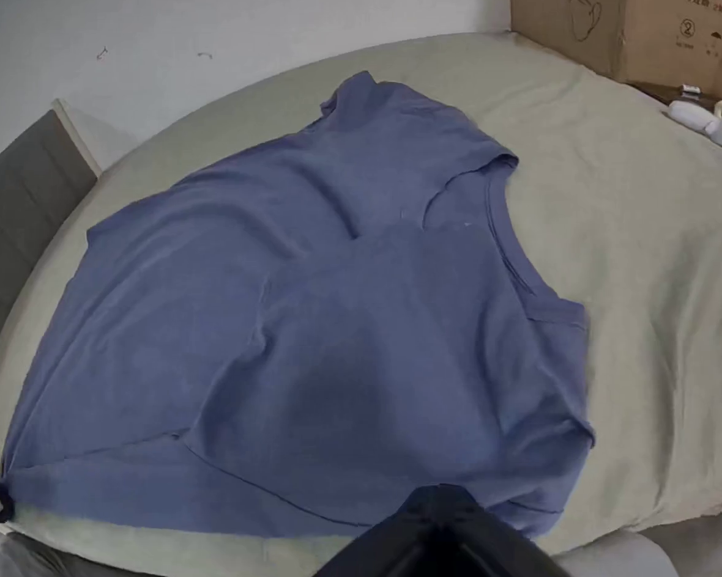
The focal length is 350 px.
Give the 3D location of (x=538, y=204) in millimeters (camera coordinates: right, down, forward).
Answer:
(138, -73, 252)

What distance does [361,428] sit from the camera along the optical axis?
17.0 cm

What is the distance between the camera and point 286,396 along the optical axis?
0.20 meters

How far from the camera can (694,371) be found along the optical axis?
12.9 cm

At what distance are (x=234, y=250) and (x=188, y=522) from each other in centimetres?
23.3

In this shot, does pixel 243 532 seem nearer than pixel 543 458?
No

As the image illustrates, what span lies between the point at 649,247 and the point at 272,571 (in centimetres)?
32.5

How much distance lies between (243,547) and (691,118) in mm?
664

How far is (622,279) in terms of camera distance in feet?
0.60

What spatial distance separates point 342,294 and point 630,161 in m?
0.31

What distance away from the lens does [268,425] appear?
0.19 m

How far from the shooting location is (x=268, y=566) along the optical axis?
141 mm

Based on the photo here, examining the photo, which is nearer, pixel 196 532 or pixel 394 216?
pixel 196 532

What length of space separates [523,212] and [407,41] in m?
0.91

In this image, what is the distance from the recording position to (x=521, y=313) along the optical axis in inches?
7.29

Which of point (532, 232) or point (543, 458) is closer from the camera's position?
point (543, 458)

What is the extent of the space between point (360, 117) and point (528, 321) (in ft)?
1.29

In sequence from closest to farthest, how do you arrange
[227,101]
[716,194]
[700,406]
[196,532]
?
[700,406]
[196,532]
[716,194]
[227,101]

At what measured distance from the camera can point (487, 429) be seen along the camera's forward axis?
153 millimetres

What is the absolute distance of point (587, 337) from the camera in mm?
167

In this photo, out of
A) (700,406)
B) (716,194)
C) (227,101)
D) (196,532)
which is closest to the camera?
(700,406)

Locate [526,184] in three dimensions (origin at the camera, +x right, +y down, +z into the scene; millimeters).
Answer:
(138, -95, 273)

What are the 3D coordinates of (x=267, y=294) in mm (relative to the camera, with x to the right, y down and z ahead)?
(-71, 3, 261)
